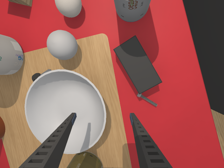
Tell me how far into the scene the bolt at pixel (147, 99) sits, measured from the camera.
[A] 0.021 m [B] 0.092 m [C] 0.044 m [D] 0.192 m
[D]
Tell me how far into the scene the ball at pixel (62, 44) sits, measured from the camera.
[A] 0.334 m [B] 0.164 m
[B]
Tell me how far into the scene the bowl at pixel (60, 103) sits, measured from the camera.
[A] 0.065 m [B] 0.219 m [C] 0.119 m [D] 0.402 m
[B]
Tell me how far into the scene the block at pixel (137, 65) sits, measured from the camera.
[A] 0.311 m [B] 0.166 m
[B]
